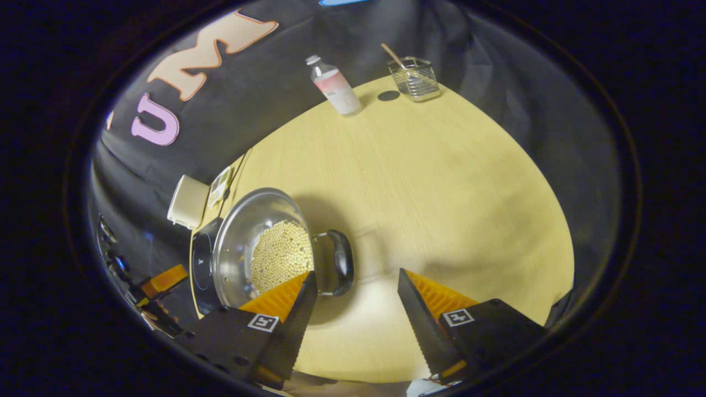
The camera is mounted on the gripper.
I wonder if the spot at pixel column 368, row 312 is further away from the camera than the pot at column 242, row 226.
No.
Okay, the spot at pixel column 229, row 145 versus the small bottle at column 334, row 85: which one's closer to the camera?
The small bottle at column 334, row 85.
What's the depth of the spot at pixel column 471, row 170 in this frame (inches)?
~7.9 in.
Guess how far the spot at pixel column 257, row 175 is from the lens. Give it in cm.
~44.5 cm.
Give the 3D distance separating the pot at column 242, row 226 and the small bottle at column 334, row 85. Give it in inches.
~14.3 in.
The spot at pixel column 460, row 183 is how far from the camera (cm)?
~20.2 cm.
